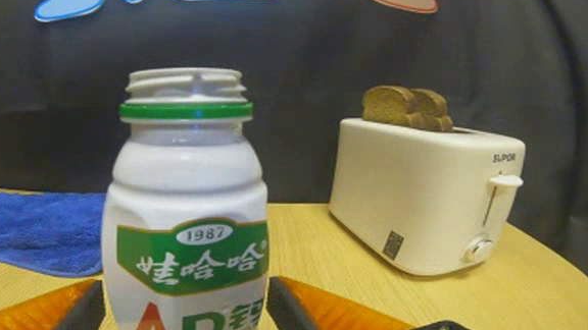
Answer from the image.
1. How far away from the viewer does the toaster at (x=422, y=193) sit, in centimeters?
I'd estimate 26.9 centimeters.
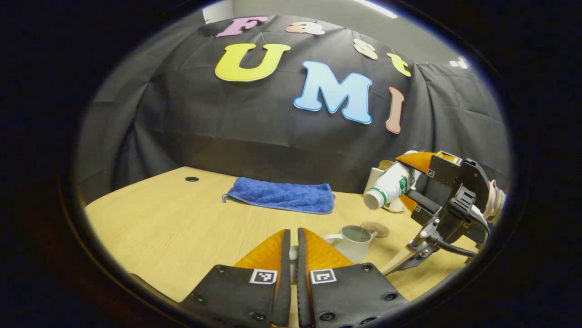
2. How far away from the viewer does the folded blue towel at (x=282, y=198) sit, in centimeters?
I'd estimate 44.8 centimeters.
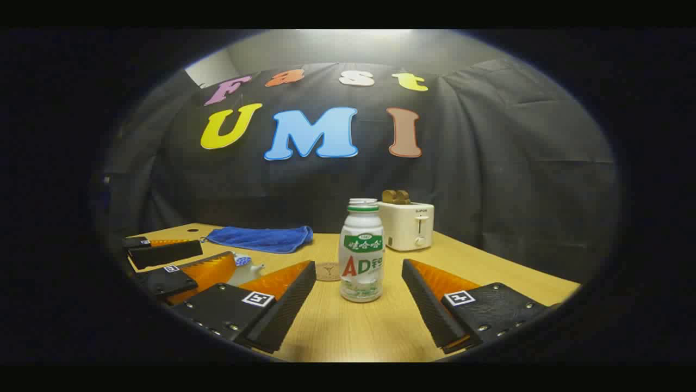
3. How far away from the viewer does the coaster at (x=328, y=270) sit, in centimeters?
I'd estimate 34.1 centimeters.
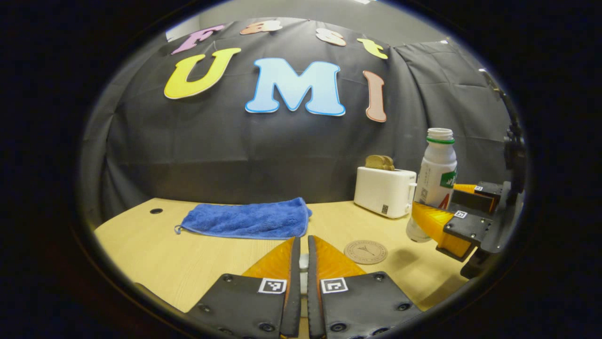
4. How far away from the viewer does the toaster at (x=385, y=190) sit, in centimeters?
I'd estimate 45.0 centimeters.
